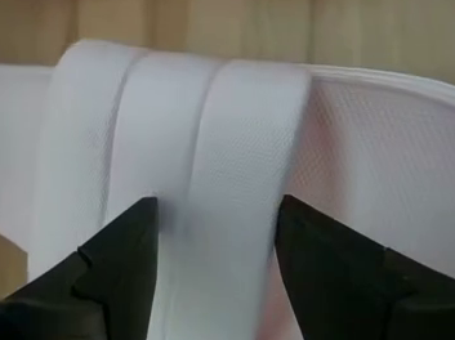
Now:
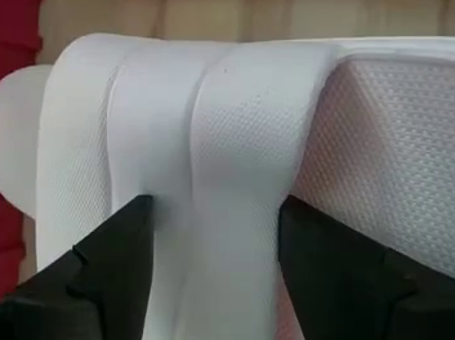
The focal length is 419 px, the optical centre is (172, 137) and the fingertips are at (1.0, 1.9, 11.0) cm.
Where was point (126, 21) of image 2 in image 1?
[46, 20]
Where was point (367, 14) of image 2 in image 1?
[252, 4]
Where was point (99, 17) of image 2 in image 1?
[21, 15]
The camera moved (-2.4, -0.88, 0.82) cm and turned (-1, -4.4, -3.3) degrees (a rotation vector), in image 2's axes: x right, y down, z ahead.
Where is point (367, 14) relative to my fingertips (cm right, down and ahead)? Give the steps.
Match in image 1: (252, 4)
Lens distortion: small
Corrected for the turn = (252, 4) rotated by (1, 4.4, 3.3) degrees = (294, -1)
Shift in x = 294 - 367 = -73 px
Pixels from centre = 294 - 172 = 122 px
Depth = (focal length × move right - pixels from centre × move ahead) / shift = (419 × (-2.4) - 122 × 0.82) / (-73) = (-1005.6 - 100.04) / (-73) = -1105.64 / (-73) = 15.1 cm
Right of the camera = (x - centre x) × depth / focal length = (367 - 172) × 15.1 / 419 = 7.0 cm
Down from the camera = (y - centre y) × depth / focal length = (14 - 137) × 15.1 / 419 = -4.4 cm
Offset = (right, down, depth) - fingertips = (7.0, -4.4, 15.1) - (1.0, 1.9, 11.0) = (6.0, -6.3, 4.1) cm
Between the fingers? no
